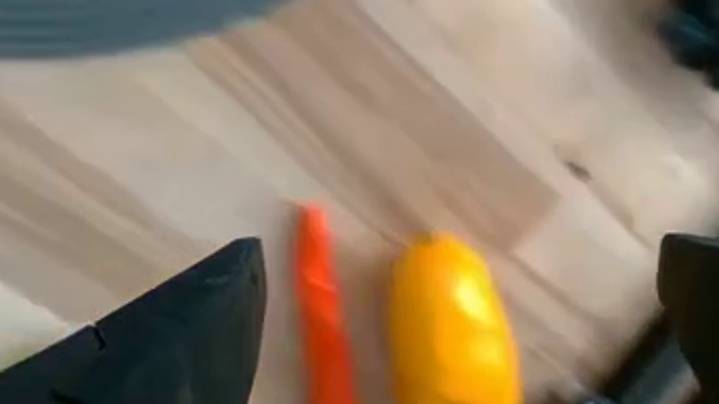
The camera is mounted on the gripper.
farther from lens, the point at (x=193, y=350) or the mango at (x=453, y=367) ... the mango at (x=453, y=367)
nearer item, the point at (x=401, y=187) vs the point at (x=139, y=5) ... the point at (x=139, y=5)
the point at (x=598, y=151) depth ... 30.8 cm
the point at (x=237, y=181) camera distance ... 27.5 cm
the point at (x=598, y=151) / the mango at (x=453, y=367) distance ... 12.2 cm
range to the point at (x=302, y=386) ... 30.4 cm
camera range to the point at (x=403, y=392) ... 27.8 cm
